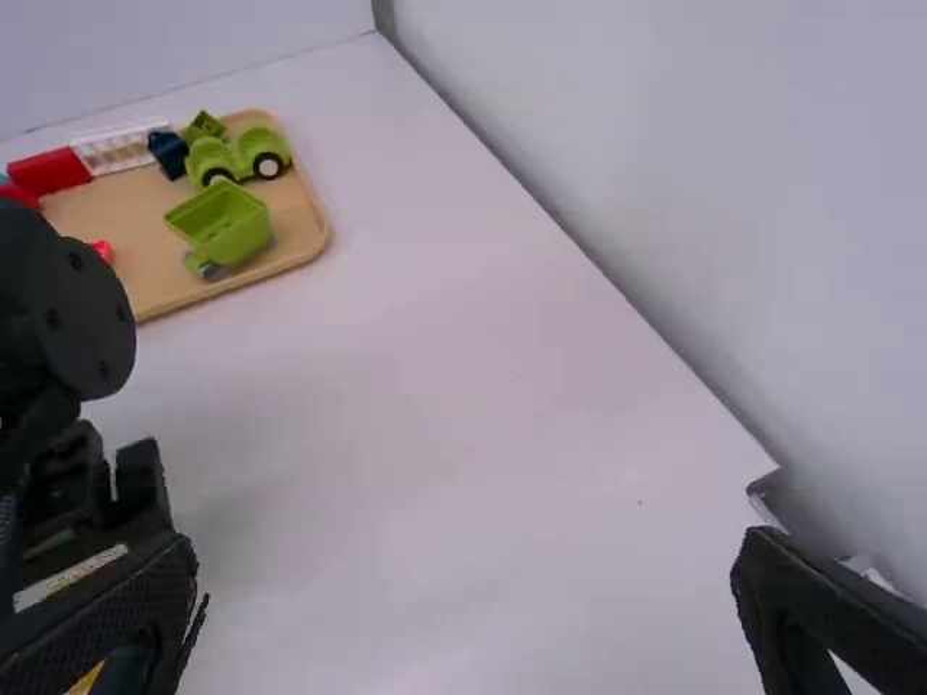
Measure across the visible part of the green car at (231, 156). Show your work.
Actual size ≈ 9.8 cm
Edges: (186, 163), (288, 149)
Apparent size = √((288 - 186)² + (163 - 149)²) = 103 px
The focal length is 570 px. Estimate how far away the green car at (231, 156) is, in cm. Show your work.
Depth = focal length × actual size / apparent size = 570 × 9.8 / 103 = 54.2 cm
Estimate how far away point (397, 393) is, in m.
0.40
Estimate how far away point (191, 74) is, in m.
0.70
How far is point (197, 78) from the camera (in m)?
0.70
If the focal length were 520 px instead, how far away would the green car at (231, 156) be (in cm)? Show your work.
Depth = focal length × actual size / apparent size = 520 × 9.8 / 103 = 49.5 cm
